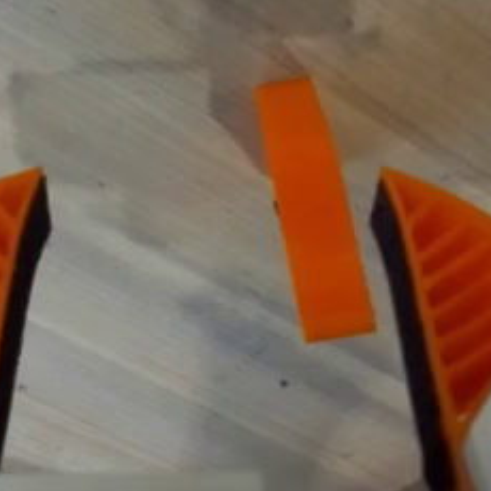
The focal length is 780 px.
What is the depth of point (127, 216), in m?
0.297
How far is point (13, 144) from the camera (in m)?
0.281
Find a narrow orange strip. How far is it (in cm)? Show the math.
Position in the image: (312, 214)
Opposite edges: (278, 216), (346, 200)
Apparent size = sqrt((346 - 278)^2 + (216 - 200)^2) = 70 px
Actual size: about 2.0 cm
Distance from the camera = focal length * actual size / apparent size = 780 * 2.0 / 70 = 22.3 cm
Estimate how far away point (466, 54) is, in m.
0.272
